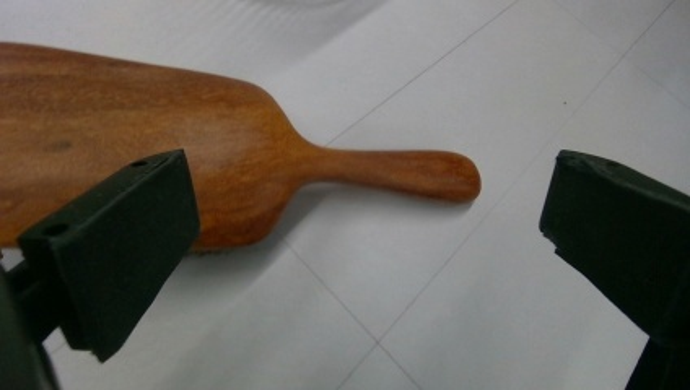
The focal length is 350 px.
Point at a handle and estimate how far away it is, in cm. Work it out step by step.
Position in the image: (430, 174)
Edges: (394, 189), (400, 152)
Span in the image = sqrt((400 - 394)**2 + (189 - 152)**2) = 37 px
Actual span ~ 2.0 cm
Depth = focal length * actual span / span in the image = 350 * 2.0 / 37 = 18.9 cm
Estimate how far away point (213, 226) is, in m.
0.14
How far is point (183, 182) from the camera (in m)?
0.08
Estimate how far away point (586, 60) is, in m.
0.27
